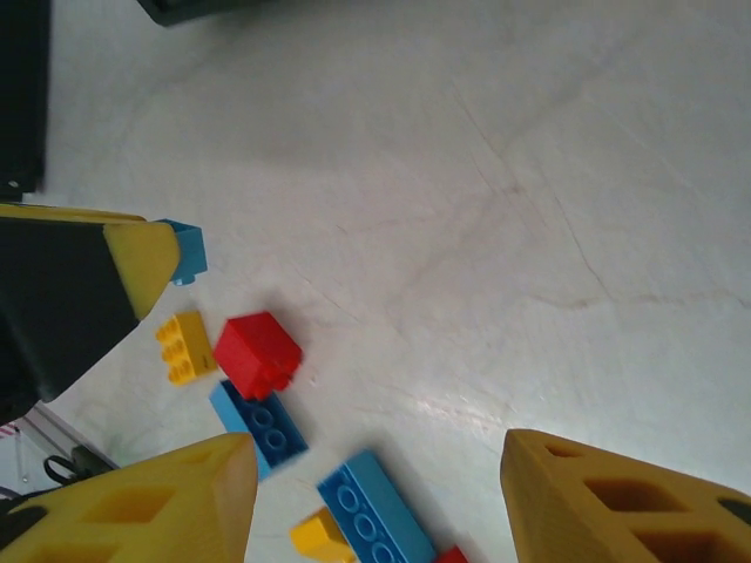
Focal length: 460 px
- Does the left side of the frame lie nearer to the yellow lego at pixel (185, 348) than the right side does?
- Yes
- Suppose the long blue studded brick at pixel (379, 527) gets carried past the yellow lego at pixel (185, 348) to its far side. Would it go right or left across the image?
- Left
